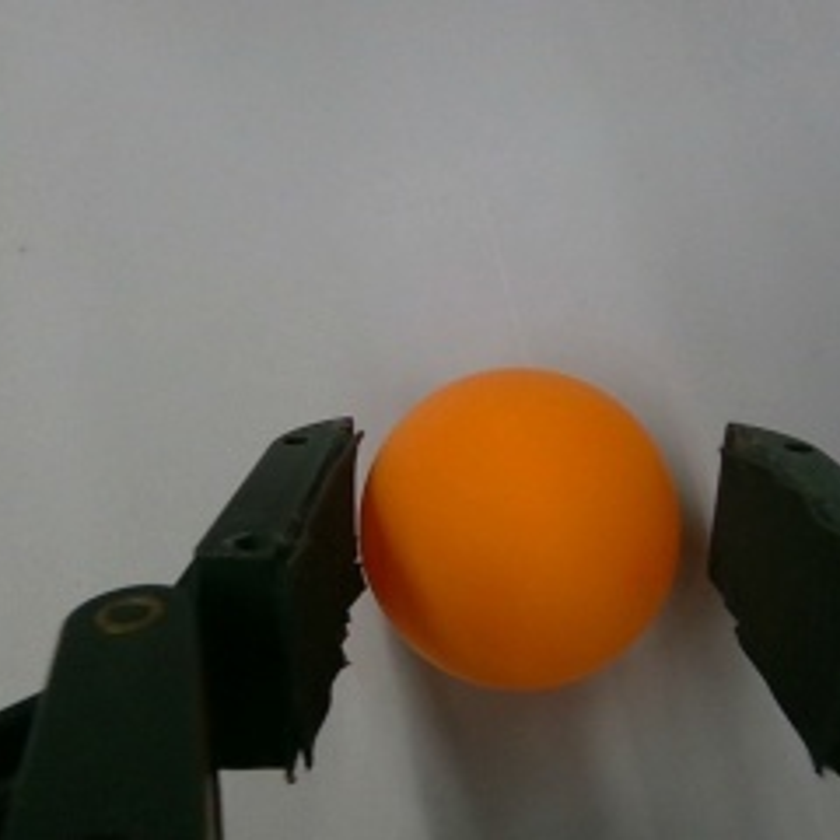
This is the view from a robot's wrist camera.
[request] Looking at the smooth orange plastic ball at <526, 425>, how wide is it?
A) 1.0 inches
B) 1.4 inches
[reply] B) 1.4 inches
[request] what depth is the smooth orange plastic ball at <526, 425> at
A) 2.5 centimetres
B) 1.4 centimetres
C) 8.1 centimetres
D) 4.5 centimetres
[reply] C) 8.1 centimetres
